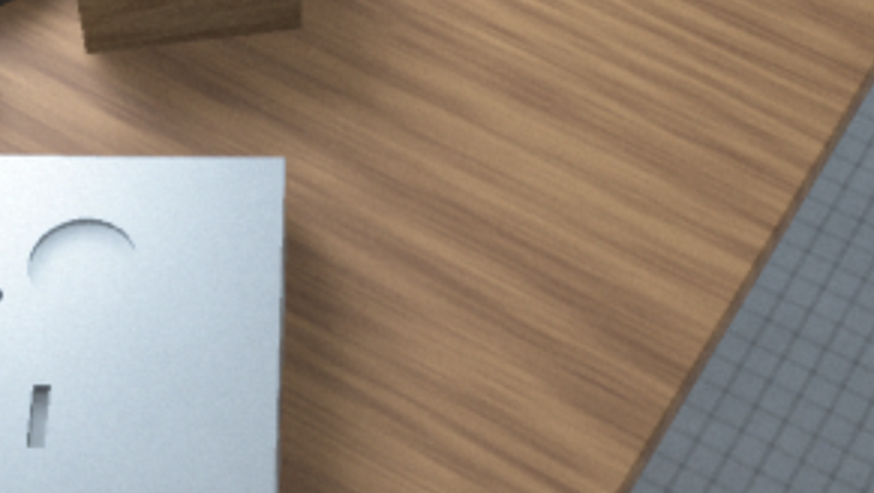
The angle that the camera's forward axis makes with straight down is 34 degrees.
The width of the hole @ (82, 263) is 4.7 centimetres.
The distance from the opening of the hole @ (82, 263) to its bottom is 0.4 centimetres.
